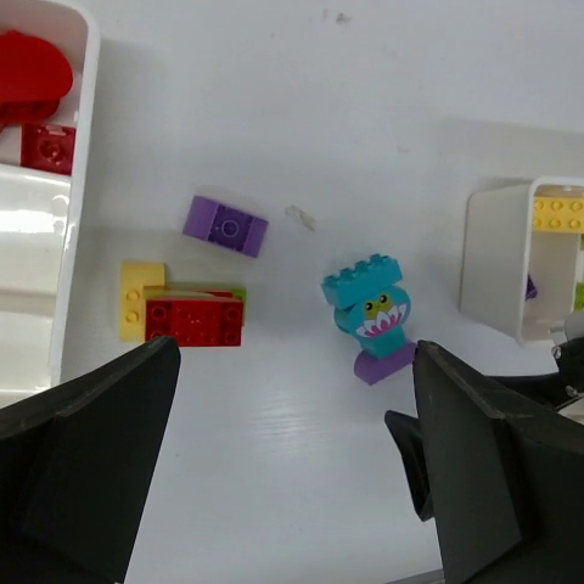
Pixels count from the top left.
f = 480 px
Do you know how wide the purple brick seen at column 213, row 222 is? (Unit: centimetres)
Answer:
roughly 3.1 cm
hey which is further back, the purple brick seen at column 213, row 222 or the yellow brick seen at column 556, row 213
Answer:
the yellow brick
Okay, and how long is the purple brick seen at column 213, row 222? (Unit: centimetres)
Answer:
roughly 6.0 cm
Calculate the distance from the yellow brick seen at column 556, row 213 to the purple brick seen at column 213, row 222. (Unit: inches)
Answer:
roughly 12.1 in
